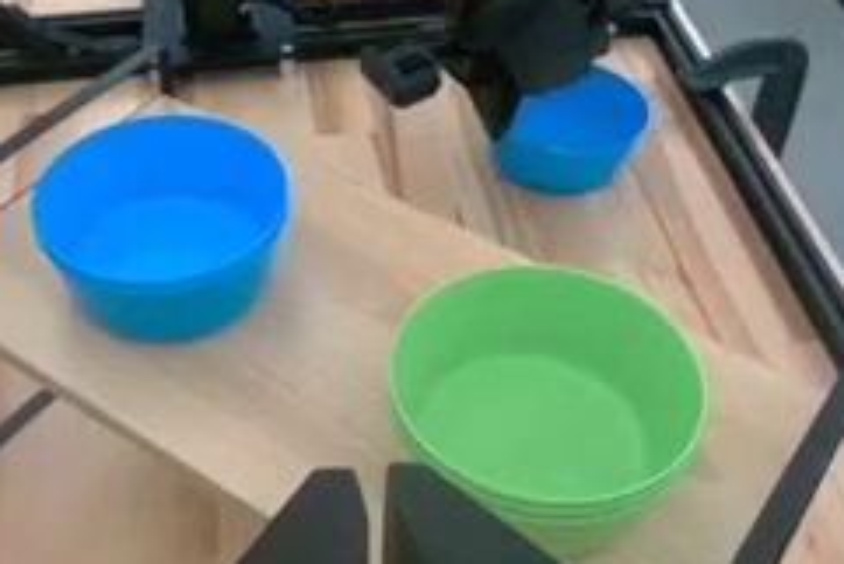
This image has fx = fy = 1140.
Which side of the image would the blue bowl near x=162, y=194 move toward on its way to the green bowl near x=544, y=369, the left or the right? Right
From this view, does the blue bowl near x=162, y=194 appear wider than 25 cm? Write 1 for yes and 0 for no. 0
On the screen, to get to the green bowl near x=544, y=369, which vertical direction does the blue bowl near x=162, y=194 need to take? Down
